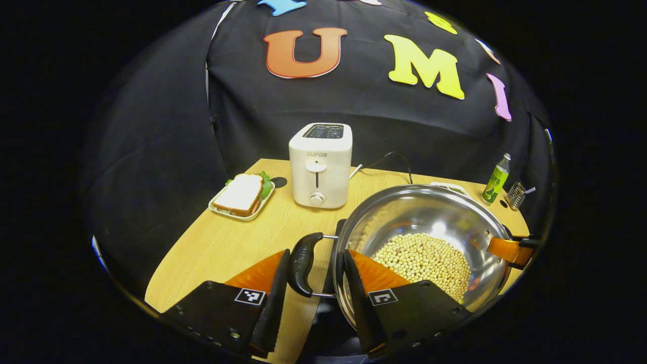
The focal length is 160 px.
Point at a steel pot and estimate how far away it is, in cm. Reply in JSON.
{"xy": [410, 209], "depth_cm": 22.4}
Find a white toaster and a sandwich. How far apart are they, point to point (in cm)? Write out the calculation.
White toaster: pixel (322, 142), depth ≈ 28.2 cm
Sandwich: pixel (248, 188), depth ≈ 33.8 cm
Offset across the image ≈ 19.3 cm
Depth offset = 33.8 - 28.2 = 5.6 cm
Total distance = √(offset across the image² + depth offset²) = √(19.3² + 5.6²) = 20.1 cm
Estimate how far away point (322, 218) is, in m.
0.33
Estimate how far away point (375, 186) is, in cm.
43.4
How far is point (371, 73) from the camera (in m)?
0.41
